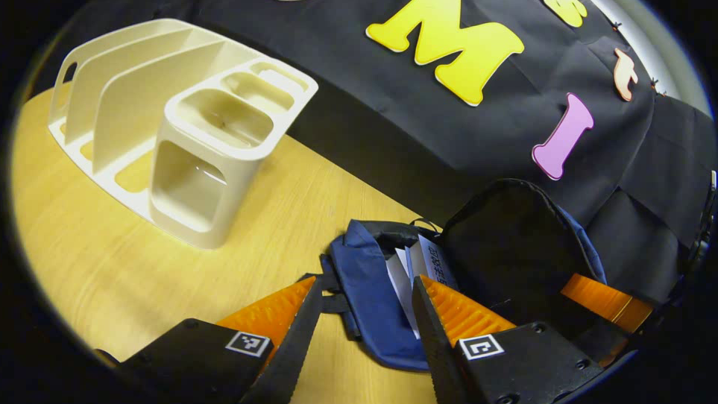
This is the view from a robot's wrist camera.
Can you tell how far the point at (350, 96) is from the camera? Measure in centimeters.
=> 49.4 centimeters
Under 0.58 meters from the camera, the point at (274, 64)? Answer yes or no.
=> yes
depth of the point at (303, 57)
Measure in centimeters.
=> 44.5 centimeters
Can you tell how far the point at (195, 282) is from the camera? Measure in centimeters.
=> 17.2 centimeters
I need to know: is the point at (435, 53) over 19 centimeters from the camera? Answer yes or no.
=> yes
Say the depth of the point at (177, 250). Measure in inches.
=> 7.0 inches
